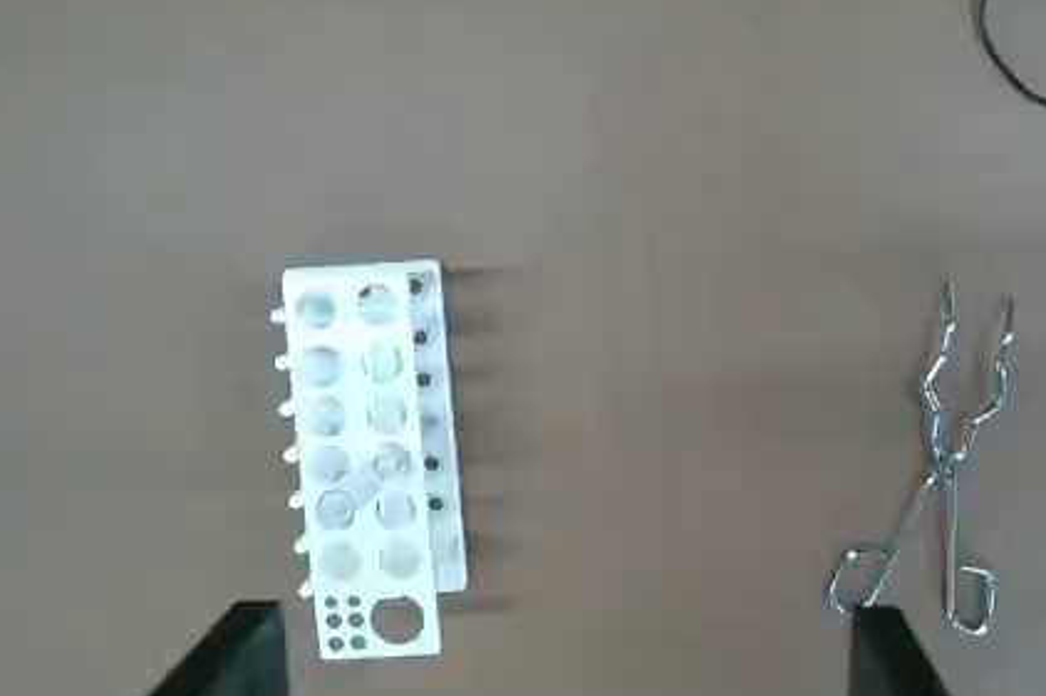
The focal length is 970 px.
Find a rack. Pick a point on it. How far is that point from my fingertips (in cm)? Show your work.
Where the fingertips would meet: pixel (575, 617), depth ≈ 15.6 cm
Rack: pixel (368, 459), depth ≈ 53.8 cm
Ahead = object depth − fingertip depth = 53.8 − 15.6 = 38.2 cm
Right of the fingertips ≈ -13.6 cm
Down from the fingertips ≈ 3.5 cm
Straight-line distance = √(ahead² + right² + down²) = √(38.2² + (-13.6)² + 3.5²) = 40.7 cm
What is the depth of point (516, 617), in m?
0.648
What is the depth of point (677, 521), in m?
0.639
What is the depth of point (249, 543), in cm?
64.3
